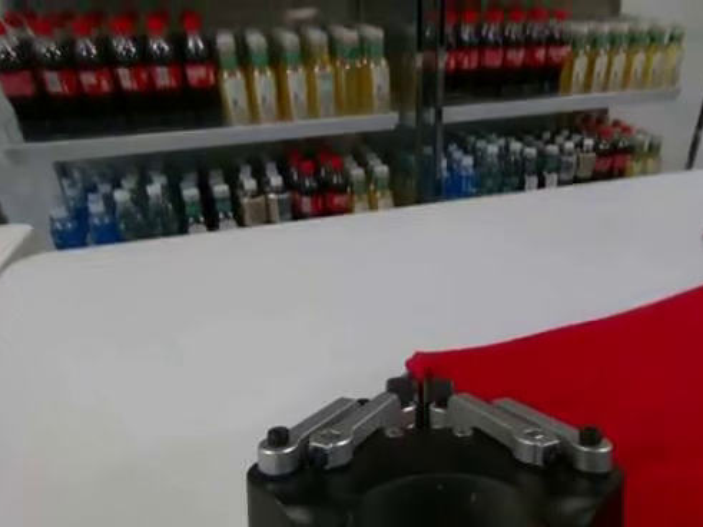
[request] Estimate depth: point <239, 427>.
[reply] I'd say 25.4 centimetres.
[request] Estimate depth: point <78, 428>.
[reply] I'd say 26.1 centimetres.
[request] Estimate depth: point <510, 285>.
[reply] I'd say 36.0 centimetres.
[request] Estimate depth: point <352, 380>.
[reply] I'd say 28.0 centimetres.
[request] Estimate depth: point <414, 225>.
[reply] I'd say 45.9 centimetres.
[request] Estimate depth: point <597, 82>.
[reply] I'd say 137.6 centimetres.
